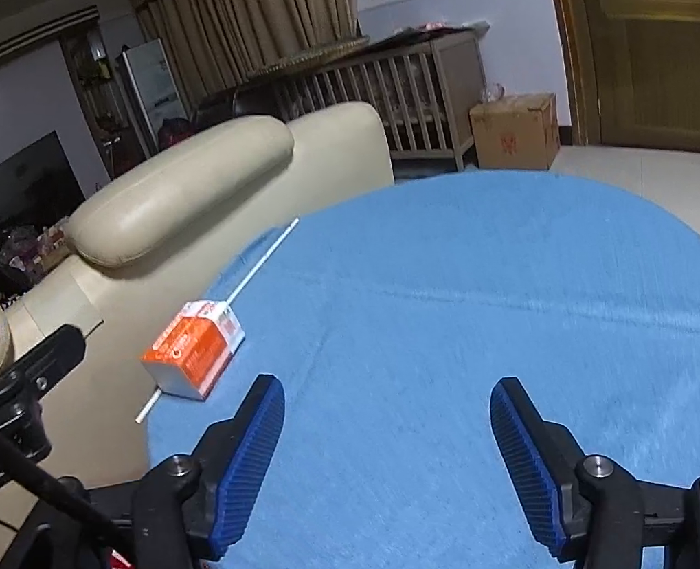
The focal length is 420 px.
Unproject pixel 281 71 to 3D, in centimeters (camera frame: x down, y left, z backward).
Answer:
(-136.6, 46.1, -246.7)

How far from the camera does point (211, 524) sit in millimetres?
71

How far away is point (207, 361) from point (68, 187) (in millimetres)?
3571

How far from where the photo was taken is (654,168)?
194.8 cm

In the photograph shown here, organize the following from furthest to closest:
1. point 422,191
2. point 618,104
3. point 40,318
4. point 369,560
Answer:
1. point 618,104
2. point 422,191
3. point 40,318
4. point 369,560

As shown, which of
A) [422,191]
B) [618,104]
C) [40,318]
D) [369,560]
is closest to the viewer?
[369,560]

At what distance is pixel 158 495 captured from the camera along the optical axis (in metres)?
0.07

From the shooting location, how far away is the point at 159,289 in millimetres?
769

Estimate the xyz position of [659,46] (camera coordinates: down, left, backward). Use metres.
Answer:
(-1.445, -1.855, -1.739)

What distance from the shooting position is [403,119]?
2.37 metres

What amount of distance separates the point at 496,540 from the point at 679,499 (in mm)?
308

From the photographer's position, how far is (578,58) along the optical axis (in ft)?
6.89

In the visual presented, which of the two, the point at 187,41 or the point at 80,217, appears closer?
the point at 80,217

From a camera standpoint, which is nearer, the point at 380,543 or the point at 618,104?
the point at 380,543

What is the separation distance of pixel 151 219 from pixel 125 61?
3.73 meters

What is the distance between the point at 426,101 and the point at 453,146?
0.31 metres

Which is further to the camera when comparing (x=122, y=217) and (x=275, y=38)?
(x=275, y=38)

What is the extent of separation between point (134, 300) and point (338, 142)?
25.53 inches

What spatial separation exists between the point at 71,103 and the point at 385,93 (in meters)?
3.09

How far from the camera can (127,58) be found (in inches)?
128.35

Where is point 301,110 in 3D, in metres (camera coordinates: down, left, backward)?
(-1.186, 0.345, -2.726)

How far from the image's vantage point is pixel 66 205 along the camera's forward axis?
122.80 inches

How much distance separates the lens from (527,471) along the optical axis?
0.09 m
